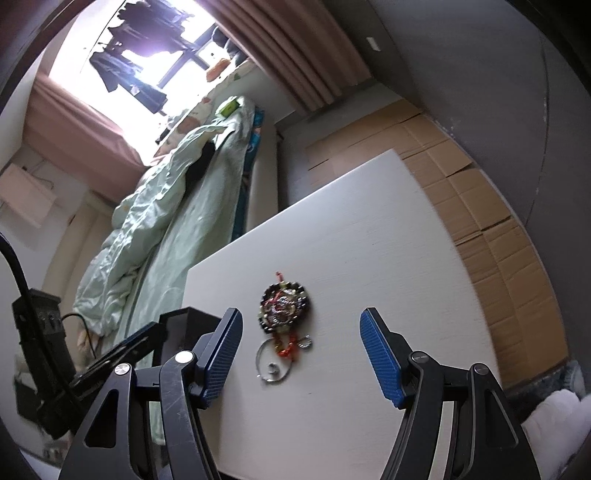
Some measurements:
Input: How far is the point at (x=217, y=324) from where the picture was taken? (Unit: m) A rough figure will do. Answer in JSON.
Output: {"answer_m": 0.29}
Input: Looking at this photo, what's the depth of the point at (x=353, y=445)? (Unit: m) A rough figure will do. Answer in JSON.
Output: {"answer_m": 0.13}
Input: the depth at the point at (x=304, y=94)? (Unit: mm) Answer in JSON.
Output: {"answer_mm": 1229}
